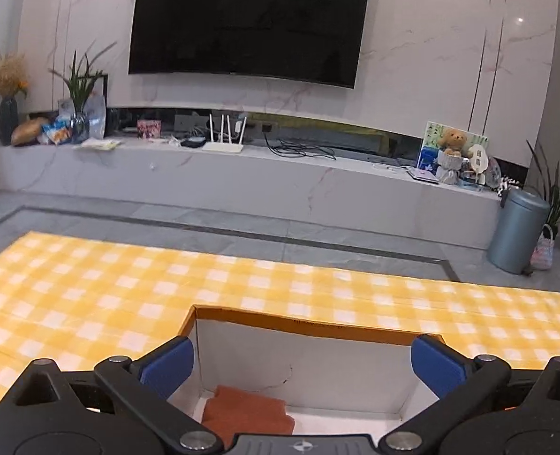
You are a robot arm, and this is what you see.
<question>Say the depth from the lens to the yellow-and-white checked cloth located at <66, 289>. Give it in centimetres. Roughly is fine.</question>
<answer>About 43 centimetres.</answer>
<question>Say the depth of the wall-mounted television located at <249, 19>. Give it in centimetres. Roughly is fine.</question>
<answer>About 154 centimetres.</answer>
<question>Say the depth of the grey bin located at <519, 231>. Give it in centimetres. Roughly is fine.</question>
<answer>About 146 centimetres.</answer>
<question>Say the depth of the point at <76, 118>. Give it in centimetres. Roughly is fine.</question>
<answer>About 175 centimetres.</answer>
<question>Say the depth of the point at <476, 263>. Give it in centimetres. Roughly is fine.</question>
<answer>About 159 centimetres.</answer>
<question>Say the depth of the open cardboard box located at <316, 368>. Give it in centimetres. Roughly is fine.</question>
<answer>About 28 centimetres.</answer>
